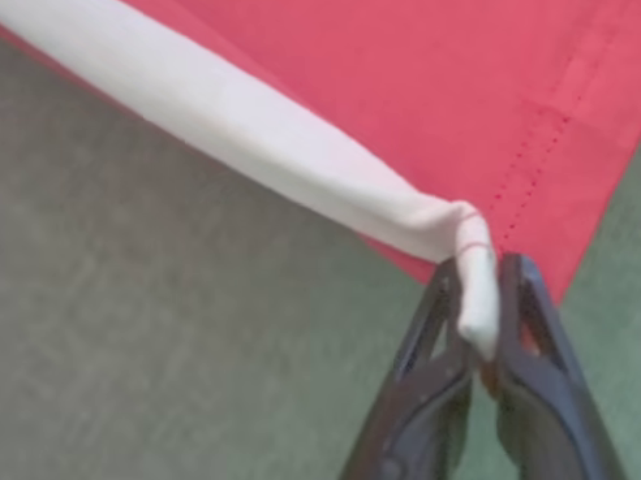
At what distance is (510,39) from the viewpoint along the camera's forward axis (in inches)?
5.97

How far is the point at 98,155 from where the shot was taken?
16.9cm

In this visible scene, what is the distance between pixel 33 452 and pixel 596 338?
13.4cm

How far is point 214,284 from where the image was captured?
161mm

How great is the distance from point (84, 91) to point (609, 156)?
0.128 metres

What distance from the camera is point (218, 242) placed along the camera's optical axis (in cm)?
16.2

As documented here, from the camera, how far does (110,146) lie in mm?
169

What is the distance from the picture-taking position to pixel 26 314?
169 mm

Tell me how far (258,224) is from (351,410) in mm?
49

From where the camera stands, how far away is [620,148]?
5.53 inches

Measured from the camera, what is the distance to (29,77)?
175 millimetres

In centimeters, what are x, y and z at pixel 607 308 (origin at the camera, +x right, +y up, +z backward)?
(6.8, -1.7, -14.4)

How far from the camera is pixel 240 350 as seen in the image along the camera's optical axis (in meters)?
0.158

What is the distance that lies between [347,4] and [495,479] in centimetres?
12.0

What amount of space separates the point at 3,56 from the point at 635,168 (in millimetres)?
159

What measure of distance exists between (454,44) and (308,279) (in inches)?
2.65

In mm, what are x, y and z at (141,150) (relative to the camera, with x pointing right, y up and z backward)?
(-42, 22, -168)

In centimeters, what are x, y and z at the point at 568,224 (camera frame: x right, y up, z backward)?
(5.6, 0.3, -13.9)
